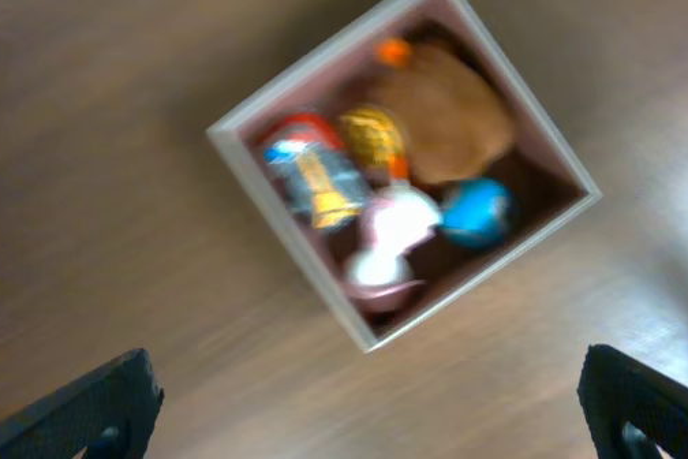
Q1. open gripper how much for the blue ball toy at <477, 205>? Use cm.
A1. Something like 5.3cm.

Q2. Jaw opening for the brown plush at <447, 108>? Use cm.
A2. It's about 10.1cm across.

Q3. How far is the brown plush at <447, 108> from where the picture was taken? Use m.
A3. I'd estimate 0.307m.

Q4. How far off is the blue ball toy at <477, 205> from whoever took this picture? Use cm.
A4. That's 33.9cm.

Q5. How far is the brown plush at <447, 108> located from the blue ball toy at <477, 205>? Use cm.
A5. Straight line: 7.9cm.

